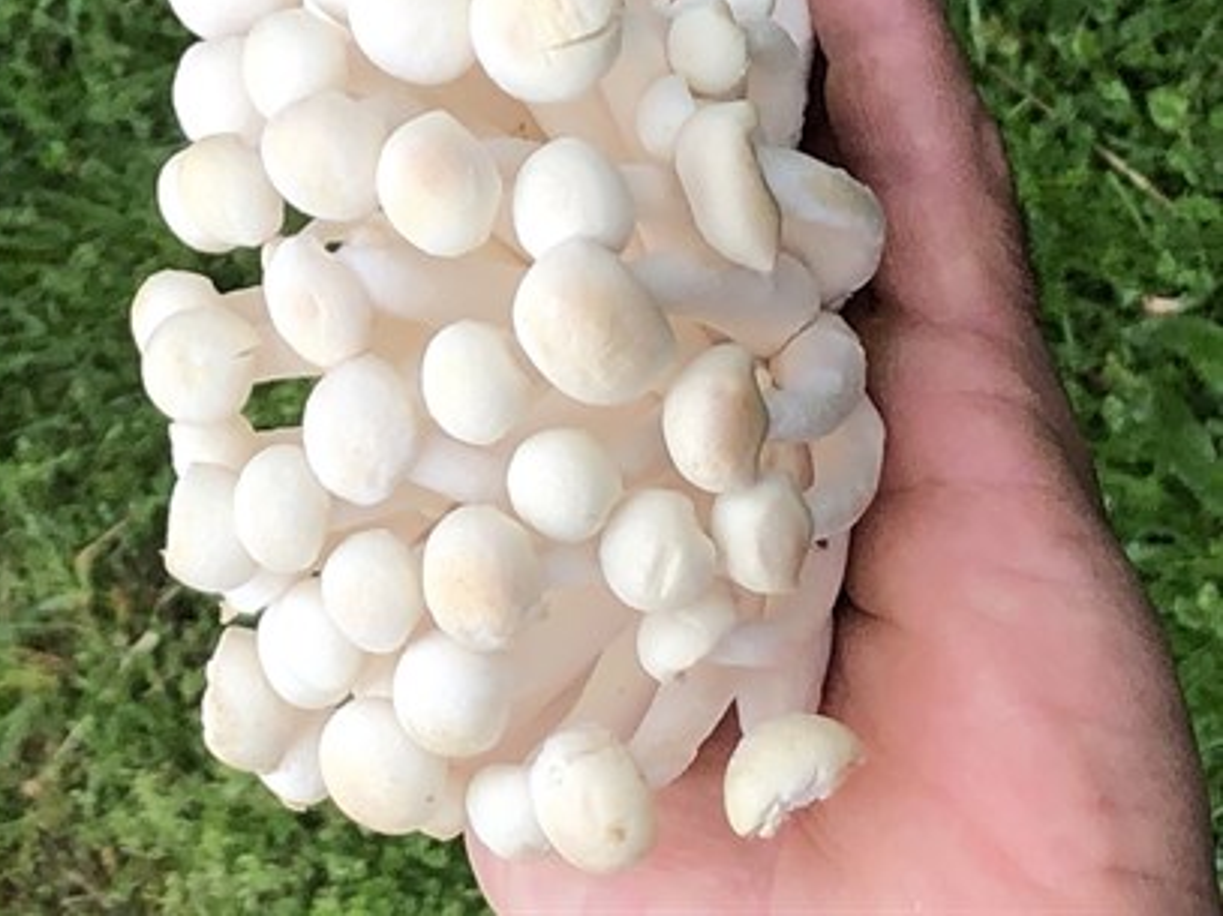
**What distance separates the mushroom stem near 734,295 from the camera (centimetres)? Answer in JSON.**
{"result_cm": 44.7}

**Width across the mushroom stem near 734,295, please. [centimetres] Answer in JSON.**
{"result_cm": 0.9}

